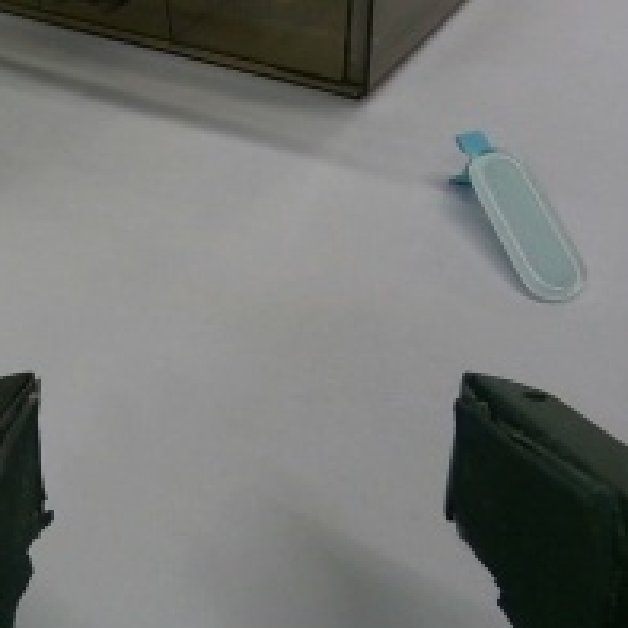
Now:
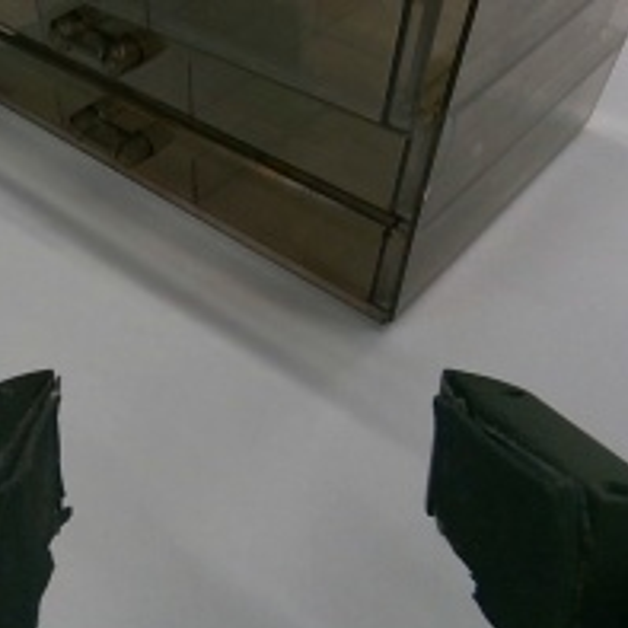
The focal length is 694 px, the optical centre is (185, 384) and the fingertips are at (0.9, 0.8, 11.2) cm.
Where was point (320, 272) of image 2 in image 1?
[292, 69]
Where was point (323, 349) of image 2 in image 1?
[307, 127]
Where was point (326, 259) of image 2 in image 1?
[297, 57]
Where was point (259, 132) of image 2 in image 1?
out of view
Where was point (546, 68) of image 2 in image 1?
out of view
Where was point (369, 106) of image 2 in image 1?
out of view
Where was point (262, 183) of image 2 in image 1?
[235, 10]
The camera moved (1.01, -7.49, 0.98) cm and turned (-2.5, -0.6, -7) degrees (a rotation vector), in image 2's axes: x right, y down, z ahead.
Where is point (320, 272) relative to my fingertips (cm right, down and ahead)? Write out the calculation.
Match in image 1: (292, 69)
Lens distortion: small
Without the rotation = (292, 69) rotated by (2.5, 0.6, 7) degrees = (342, 47)
Shift in y = 47 - 272 = -225 px
Pixels from centre = 47 - 384 = -337 px
Depth = (focal length × move down - pixels from centre × move ahead) / shift = (694 × (-7.49) - (-337) × 0.98) / (-225) = (-5198.06 - (-330.26)) / (-225) = -4867.8 / (-225) = 21.6 cm
Right of the camera = (x - centre x) × depth / focal length = (320 - 185) × 21.6 / 694 = 4.2 cm
Down from the camera = (y - centre y) × depth / focal length = (272 - 384) × 21.6 / 694 = -3.5 cm
Offset = (right, down, depth) - fingertips = (4.2, -3.5, 21.6) - (0.9, 0.8, 11.2) = (3.3, -4.3, 10.4) cm
If I closed now, would that point be between the fingertips? no
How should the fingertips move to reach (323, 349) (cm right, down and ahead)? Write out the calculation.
Match in image 1: (307, 127)
Lens distortion: small
Without the rotation = (307, 127) rotated by (2.5, 0.6, 7) degrees = (350, 109)
Shift in y = 109 - 349 = -240 px
Pixels from centre = 109 - 384 = -275 px
Depth = (focal length × move down - pixels from centre × move ahead) / shift = (694 × (-7.49) - (-275) × 0.98) / (-240) = (-5198.06 - (-269.5)) / (-240) = -4928.56 / (-240) = 20.5 cm
Right of the camera = (x - centre x) × depth / focal length = (323 - 185) × 20.5 / 694 = 4.1 cm
Down from the camera = (y - centre y) × depth / focal length = (349 - 384) × 20.5 / 694 = -1.0 cm
Offset = (right, down, depth) - fingertips = (4.1, -1.0, 20.5) - (0.9, 0.8, 11.2) = (3.2, -1.8, 9.3) cm
If I closed now, would that point be between the fingertips? no
